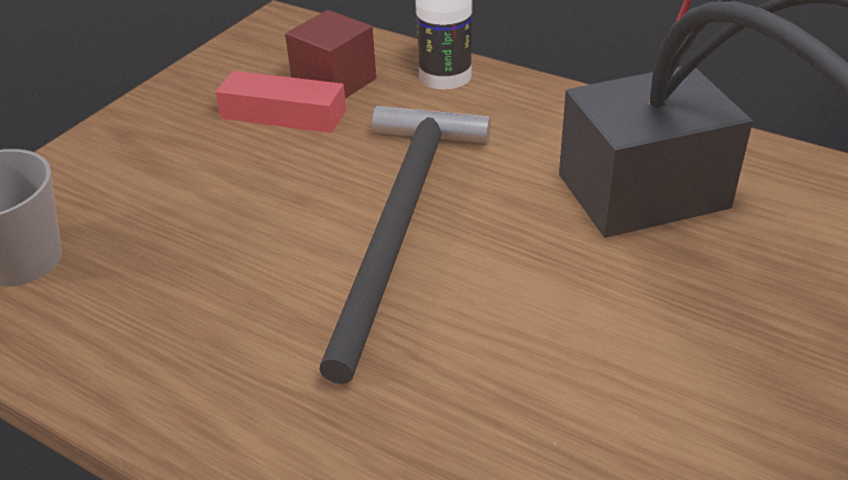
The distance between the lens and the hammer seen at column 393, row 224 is 73 cm.
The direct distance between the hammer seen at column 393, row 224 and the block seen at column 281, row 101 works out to 22 cm.
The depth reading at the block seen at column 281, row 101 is 87 cm.
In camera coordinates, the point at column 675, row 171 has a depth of 72 cm.
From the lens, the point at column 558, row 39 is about 238 cm away.
